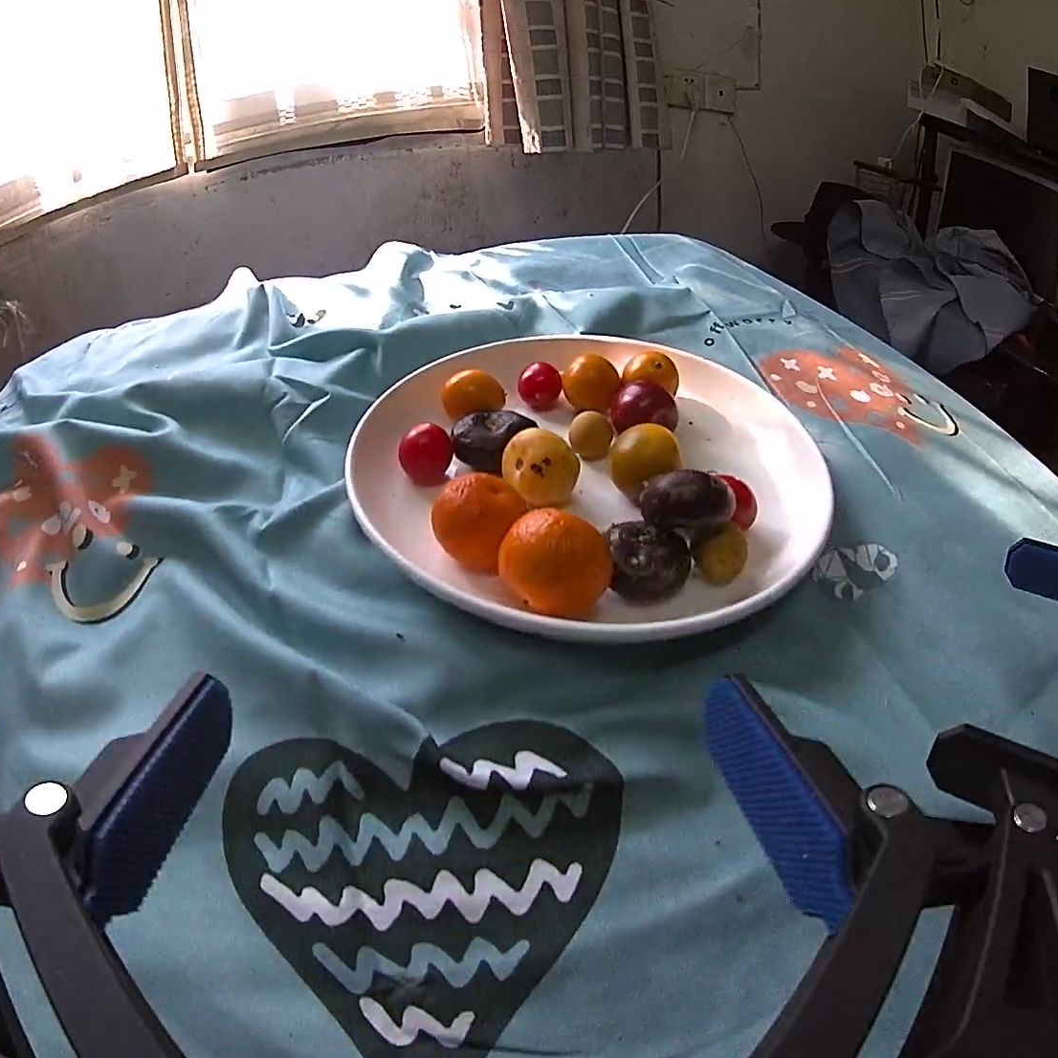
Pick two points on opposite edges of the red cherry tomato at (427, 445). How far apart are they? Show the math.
Real size ≈ 3.3 cm
Edges: (413, 480), (437, 424)
Size in pixels = √((437 − 413)² + (480 − 424)²) = 61 px
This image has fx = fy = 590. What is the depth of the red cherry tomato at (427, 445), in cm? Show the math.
Distance from the camera = focal length × real size / size in pixels = 590 × 3.3 / 61 = 31.9 cm
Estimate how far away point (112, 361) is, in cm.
51.5
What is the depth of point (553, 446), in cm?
28.6
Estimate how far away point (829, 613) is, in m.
0.24
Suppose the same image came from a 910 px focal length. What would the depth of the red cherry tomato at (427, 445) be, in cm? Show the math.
Distance from the camera = focal length × real size / size in pixels = 910 × 3.3 / 61 = 49.2 cm
